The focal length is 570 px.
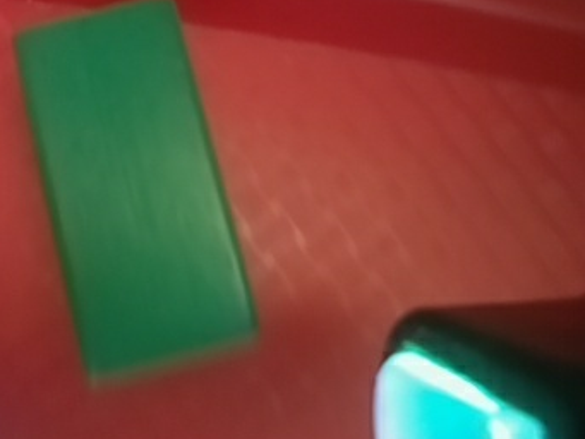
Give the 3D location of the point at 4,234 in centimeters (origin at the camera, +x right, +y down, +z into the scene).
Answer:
(-6.0, 0.3, 11.1)

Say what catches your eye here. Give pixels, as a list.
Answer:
- block (132, 184)

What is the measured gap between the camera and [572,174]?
139 mm

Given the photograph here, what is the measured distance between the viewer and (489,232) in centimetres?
13.4

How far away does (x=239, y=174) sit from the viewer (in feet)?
0.410

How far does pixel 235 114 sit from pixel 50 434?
7.9 cm

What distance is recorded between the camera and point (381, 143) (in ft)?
0.435

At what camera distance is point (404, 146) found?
0.439 ft

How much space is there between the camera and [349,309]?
0.125 m

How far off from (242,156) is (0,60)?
0.059m

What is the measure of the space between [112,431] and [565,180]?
0.114 m

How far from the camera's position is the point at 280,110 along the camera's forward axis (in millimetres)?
129

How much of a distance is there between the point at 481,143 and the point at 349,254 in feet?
0.132

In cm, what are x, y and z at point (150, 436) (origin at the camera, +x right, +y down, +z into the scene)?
(-2.8, 4.4, 11.2)

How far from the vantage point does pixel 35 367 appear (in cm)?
10.9
